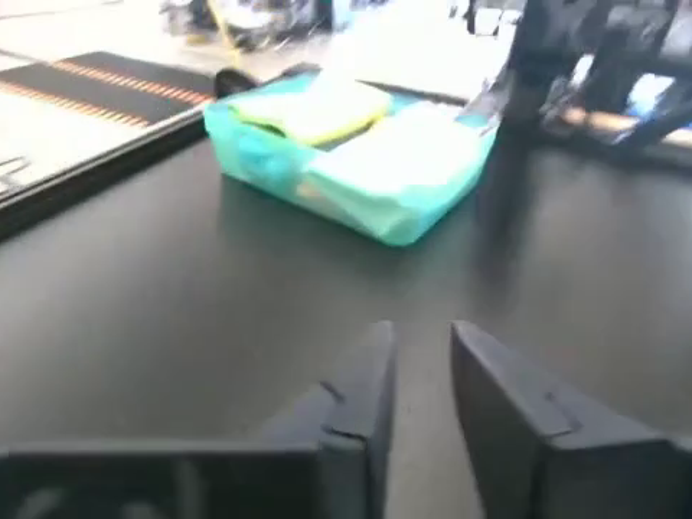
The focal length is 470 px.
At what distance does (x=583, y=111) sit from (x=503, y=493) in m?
0.67

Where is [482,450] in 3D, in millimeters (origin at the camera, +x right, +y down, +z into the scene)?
(26, 37, 87)

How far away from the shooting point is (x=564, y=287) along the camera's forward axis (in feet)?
1.22

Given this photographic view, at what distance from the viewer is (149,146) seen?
1.775 feet

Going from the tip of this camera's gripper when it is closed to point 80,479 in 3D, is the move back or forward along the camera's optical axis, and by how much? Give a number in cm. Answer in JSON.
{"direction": "back", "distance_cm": 7.1}

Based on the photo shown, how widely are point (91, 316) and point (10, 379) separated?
6.1 cm

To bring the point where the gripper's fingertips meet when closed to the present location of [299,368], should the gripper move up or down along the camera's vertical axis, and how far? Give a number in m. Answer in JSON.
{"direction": "down", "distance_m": 0.051}

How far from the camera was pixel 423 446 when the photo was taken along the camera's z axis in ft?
0.86

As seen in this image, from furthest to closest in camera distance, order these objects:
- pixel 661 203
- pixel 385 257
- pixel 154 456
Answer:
pixel 661 203, pixel 385 257, pixel 154 456

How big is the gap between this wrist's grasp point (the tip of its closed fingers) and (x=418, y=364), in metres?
0.21

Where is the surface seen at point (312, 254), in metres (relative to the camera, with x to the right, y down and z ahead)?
(-0.028, -0.004, 0.406)

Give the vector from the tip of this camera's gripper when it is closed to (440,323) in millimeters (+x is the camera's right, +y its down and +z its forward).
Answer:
(51, 27, 231)

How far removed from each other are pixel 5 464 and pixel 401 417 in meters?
0.26

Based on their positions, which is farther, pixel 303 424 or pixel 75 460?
pixel 303 424

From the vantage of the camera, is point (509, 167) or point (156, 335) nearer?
point (156, 335)

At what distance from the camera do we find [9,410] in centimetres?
28.3

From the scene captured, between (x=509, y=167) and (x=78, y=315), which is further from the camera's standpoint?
(x=509, y=167)

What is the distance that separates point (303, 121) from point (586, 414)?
429mm

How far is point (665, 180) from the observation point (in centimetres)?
53.2

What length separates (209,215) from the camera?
453 millimetres

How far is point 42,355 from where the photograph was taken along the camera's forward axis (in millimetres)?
316

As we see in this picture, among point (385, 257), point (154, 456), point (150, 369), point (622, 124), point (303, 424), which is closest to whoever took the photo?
point (154, 456)

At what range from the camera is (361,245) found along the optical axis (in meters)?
0.42

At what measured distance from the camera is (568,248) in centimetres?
41.8

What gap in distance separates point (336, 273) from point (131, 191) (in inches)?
9.62

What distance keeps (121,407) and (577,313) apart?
32.2 centimetres

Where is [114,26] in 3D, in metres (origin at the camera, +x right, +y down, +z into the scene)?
(-1.904, -1.928, 4.005)
